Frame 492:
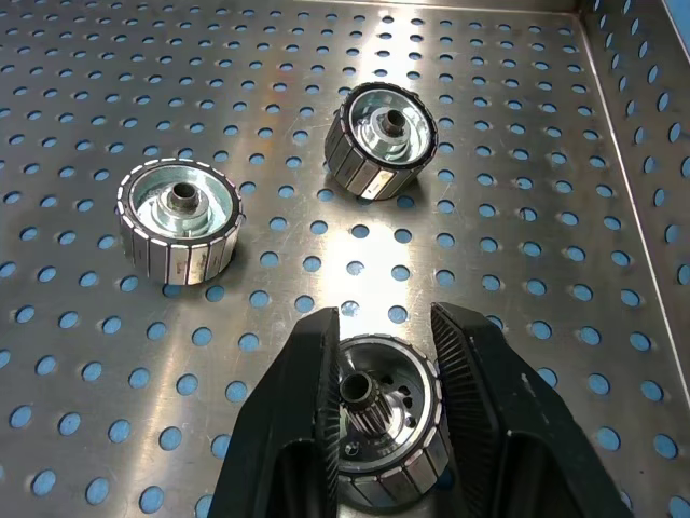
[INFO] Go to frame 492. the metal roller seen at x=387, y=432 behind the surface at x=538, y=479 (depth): 4.5 cm.
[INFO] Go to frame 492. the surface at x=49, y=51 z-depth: 20.8 cm.
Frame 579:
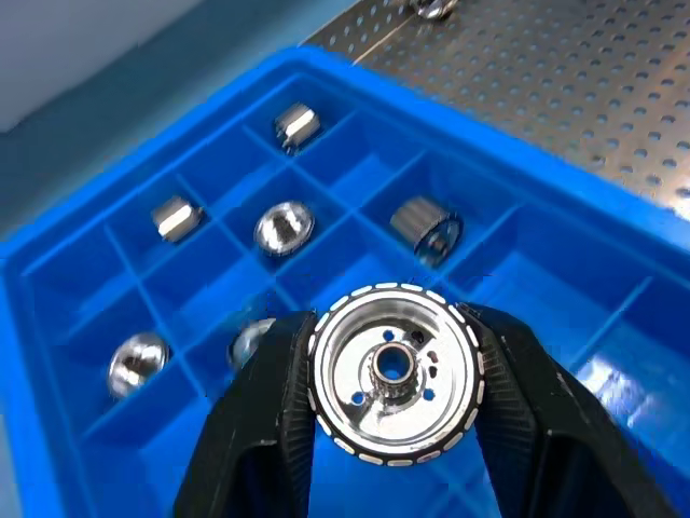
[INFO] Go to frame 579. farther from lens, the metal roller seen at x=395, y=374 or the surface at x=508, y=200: The surface at x=508, y=200.
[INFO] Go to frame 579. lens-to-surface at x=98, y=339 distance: 21.9 cm.
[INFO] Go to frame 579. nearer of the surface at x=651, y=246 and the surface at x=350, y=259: The surface at x=651, y=246.
